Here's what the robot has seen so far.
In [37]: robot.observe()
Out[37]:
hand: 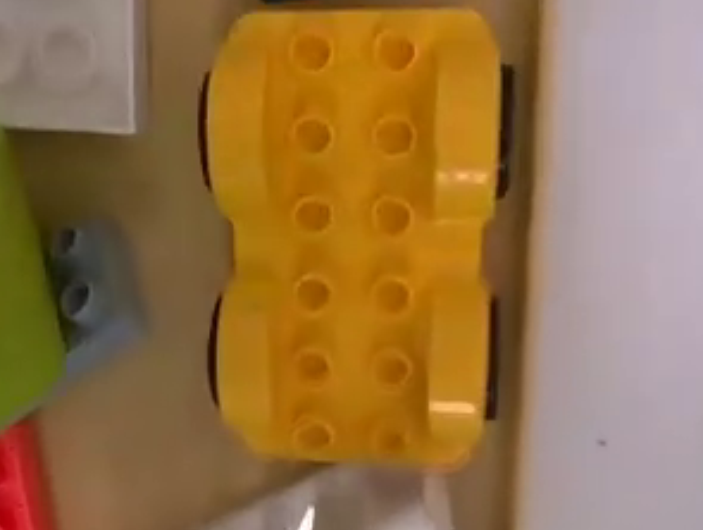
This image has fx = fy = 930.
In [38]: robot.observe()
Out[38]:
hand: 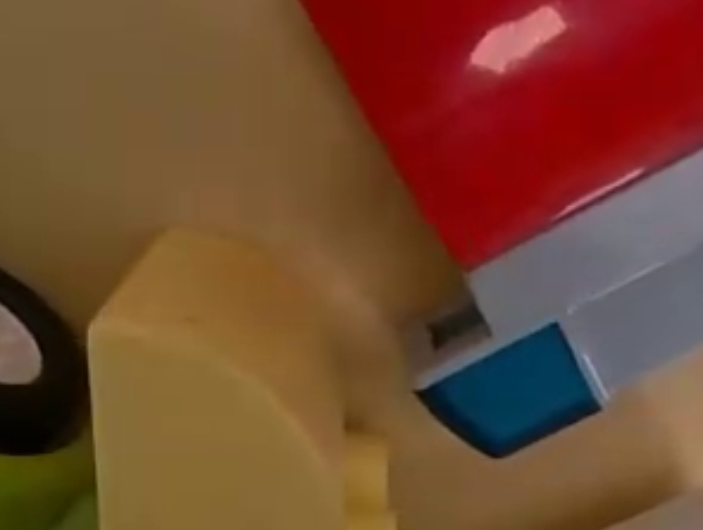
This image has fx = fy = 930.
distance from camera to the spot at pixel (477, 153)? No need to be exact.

73 millimeters.

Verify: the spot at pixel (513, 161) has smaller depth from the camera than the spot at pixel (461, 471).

Yes.

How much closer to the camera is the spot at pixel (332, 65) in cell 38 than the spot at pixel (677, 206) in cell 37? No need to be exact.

114 millimeters.

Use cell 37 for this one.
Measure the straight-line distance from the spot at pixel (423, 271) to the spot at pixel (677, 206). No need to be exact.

60 millimeters.

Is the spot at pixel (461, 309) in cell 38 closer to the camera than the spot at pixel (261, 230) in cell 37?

Yes.

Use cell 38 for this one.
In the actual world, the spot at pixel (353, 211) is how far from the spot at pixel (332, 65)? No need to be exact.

15 millimeters.

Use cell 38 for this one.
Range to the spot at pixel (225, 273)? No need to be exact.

86 millimeters.

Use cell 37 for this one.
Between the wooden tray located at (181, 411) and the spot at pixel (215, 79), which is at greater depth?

The wooden tray located at (181, 411).

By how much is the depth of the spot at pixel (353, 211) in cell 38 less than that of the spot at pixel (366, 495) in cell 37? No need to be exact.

122 millimeters.

